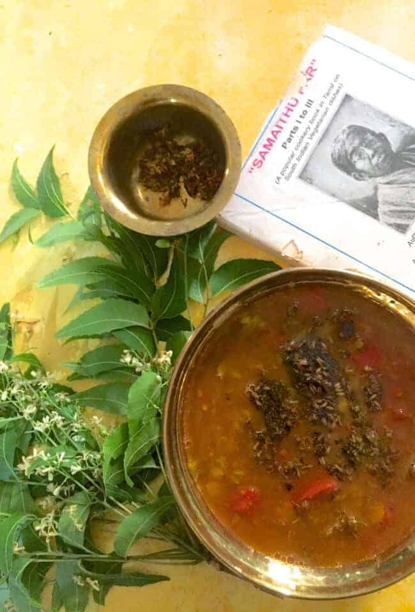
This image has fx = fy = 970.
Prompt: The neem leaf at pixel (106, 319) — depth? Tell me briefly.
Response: Looks like 62.8 centimeters.

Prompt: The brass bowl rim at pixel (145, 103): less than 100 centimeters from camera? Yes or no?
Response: Yes.

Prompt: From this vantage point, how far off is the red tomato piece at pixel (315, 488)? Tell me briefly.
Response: Maybe 59.9 centimeters.

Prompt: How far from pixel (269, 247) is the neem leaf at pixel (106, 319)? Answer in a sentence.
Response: That's roughly 12.9 centimeters.

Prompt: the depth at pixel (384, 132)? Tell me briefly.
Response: Roughly 67.7 centimeters.

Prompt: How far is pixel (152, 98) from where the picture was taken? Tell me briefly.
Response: 65.1 centimeters.

